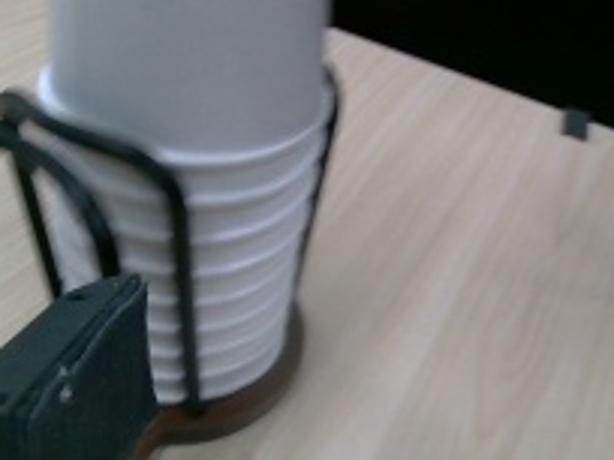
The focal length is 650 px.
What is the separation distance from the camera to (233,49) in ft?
0.546

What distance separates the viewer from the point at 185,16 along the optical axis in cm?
16.0

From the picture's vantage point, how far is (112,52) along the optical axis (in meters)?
0.167

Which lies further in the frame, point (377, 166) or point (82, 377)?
point (377, 166)

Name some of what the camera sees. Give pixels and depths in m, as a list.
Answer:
- stacked cups [191, 193]: 0.184 m

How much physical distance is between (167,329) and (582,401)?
19.4cm

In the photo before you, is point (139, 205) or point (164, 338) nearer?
point (139, 205)

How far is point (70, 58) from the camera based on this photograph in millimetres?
174

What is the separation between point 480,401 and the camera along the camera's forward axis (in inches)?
11.18

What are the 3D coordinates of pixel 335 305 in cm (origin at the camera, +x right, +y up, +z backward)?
(1.4, -3.7, -31.8)

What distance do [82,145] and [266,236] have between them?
0.206ft

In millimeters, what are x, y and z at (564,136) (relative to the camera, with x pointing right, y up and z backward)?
(194, 70, -489)

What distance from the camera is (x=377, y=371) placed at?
289mm

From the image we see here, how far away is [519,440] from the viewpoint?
27.0cm

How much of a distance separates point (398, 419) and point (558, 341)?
0.104 meters

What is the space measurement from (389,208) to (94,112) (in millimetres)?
234

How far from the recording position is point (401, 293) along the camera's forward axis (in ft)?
1.085

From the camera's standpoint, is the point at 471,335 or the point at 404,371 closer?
the point at 404,371
